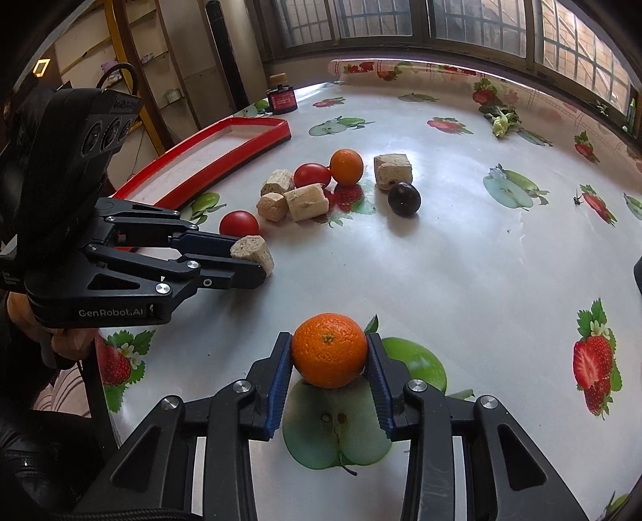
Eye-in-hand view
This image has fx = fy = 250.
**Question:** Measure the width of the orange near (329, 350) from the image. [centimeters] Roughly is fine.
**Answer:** Approximately 3 centimeters.

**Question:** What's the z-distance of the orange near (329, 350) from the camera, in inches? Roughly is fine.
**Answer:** Roughly 4 inches.

